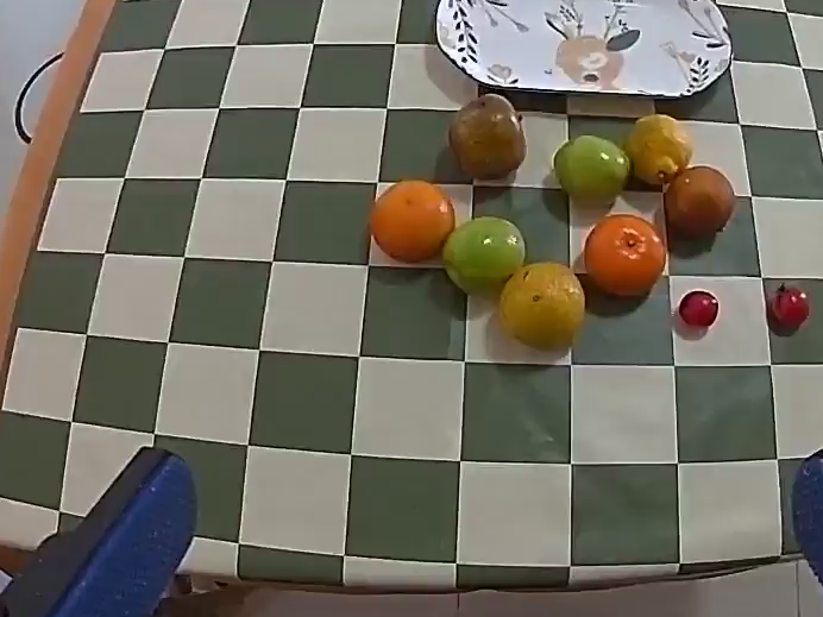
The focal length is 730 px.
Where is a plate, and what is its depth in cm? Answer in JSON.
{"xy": [515, 24], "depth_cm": 67.1}
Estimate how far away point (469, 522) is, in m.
0.49
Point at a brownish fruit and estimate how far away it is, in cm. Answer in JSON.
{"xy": [699, 201], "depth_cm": 55.2}
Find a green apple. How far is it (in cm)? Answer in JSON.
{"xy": [482, 250], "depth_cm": 52.9}
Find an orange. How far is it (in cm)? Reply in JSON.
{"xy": [409, 222], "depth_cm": 54.7}
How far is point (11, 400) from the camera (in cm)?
51.6
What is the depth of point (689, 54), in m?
0.66
